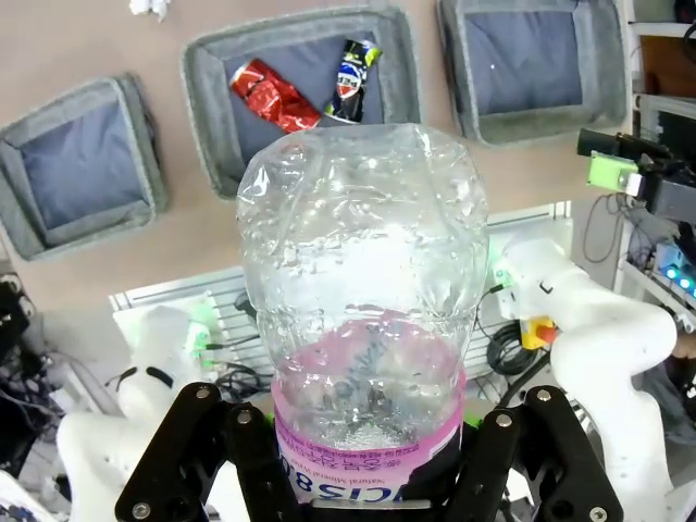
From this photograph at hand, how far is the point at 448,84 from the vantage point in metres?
0.525

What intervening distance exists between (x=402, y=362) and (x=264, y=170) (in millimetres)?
54

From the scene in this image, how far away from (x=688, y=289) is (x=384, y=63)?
85.76 inches

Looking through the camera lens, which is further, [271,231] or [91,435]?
[91,435]

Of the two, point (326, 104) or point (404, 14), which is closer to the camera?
point (404, 14)

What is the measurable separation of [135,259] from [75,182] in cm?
16.5

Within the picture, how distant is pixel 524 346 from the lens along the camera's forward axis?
0.909 m

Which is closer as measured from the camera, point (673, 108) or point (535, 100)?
point (535, 100)

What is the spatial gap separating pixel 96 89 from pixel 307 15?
0.306m

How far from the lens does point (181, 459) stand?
3.48 inches

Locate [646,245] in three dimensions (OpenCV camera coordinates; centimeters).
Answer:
(166.2, -11.9, 180.2)

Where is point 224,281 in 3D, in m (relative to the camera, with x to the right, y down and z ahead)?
(-0.262, 0.030, 0.785)

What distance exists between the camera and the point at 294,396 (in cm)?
8.8

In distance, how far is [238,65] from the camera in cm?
47.5

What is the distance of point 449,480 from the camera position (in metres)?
0.090

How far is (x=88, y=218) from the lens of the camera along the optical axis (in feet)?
1.764

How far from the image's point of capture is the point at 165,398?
1.984 feet

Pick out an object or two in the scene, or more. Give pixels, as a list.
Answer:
- clear plastic bottle [365, 315]
